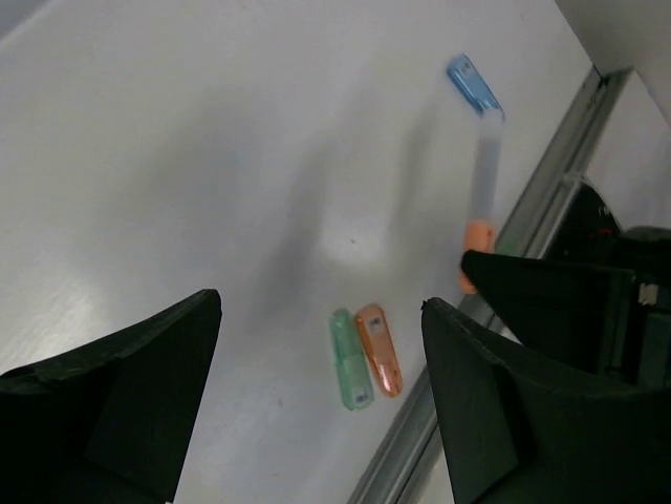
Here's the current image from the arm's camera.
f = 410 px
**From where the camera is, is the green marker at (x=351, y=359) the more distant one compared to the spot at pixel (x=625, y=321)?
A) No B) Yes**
B

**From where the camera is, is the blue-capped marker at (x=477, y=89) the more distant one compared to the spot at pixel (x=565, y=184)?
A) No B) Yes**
A

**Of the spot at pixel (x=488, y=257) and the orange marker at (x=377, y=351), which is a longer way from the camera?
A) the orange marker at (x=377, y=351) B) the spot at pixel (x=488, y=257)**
A

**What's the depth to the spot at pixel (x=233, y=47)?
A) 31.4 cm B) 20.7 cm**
A

